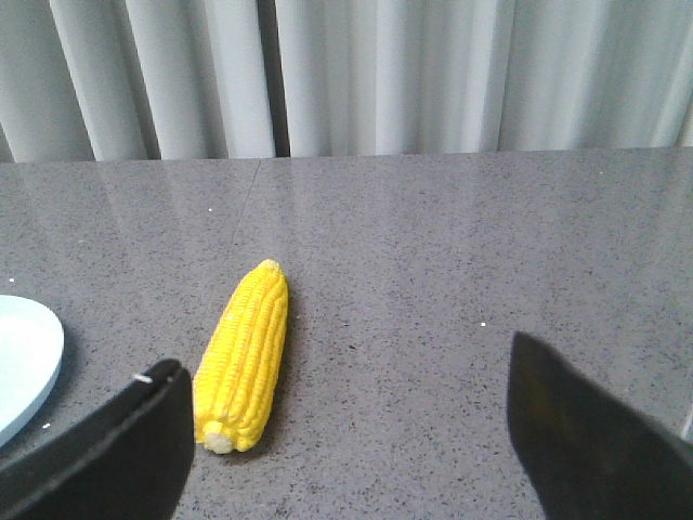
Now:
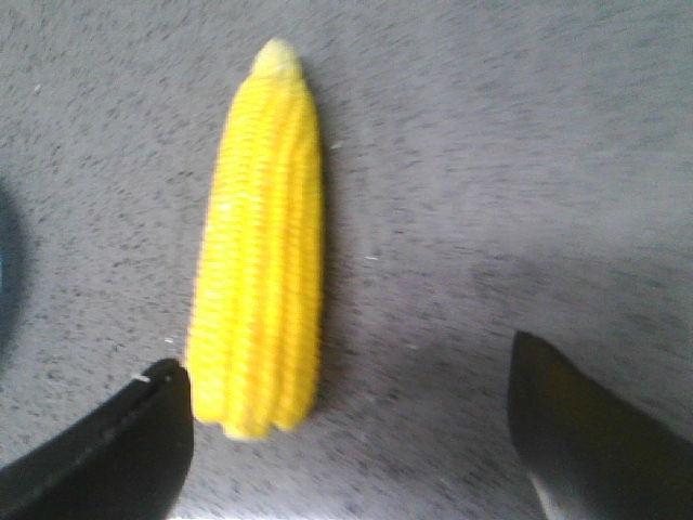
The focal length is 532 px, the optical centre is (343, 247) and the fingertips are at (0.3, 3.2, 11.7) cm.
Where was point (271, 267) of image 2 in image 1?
[252, 342]
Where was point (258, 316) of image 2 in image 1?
[241, 362]
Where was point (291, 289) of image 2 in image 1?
[262, 358]
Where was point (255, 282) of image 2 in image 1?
[241, 346]
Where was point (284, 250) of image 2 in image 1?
[261, 337]
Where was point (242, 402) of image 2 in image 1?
[223, 402]
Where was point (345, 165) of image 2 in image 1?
[302, 326]
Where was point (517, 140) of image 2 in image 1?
[406, 317]
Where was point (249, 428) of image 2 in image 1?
[225, 421]
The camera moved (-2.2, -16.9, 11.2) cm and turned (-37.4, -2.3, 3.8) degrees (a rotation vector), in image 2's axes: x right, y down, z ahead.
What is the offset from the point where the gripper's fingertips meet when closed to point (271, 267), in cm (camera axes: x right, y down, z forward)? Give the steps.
Same point in image 1: (252, 342)
Lens distortion: small
With the camera's turn undone = (252, 342) rotated by (37.4, 2.3, -3.8) degrees = (261, -20)
Disparity in y = -20 - 267 = -287 px
Pixels from centre = -20 - 247 = -267 px
Depth = (focal length * move down - pixels from centre * move ahead) / disparity = (532 * (-16.9) - (-267) * 11.2) / (-287) = (-8990.8 - (-2990.4)) / (-287) = -6000.4 / (-287) = 20.9 cm
Right of the camera = (x - centre x) * depth / focal length = (271 - 343) * 20.9 / 532 = -2.8 cm
Down from the camera = (y - centre y) * depth / focal length = (267 - 247) * 20.9 / 532 = 0.8 cm
From the fingertips = (right, down, depth) - fingertips = (-2.8, 0.8, 20.9) - (0.3, 3.2, 11.7) = (-3.1, -2.4, 9.2) cm
Is that point where the fingertips would close? no
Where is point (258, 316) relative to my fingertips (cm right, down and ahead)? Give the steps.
Same point in image 1: (241, 362)
Lens distortion: small
With the camera's turn undone = (241, 362) rotated by (37.4, 2.3, -3.8) degrees = (253, 4)
Disparity in y = 4 - 316 = -312 px
Pixels from centre = 4 - 247 = -243 px
Depth = (focal length * move down - pixels from centre * move ahead) / disparity = (532 * (-16.9) - (-243) * 11.2) / (-312) = (-8990.8 - (-2721.6)) / (-312) = -6269.2 / (-312) = 20.1 cm
Right of the camera = (x - centre x) * depth / focal length = (258 - 343) * 20.1 / 532 = -3.2 cm
Down from the camera = (y - centre y) * depth / focal length = (316 - 247) * 20.1 / 532 = 2.6 cm
From the fingertips = (right, down, depth) - fingertips = (-3.2, 2.6, 20.1) - (0.3, 3.2, 11.7) = (-3.5, -0.6, 8.4) cm
Is that point where the fingertips would close? no
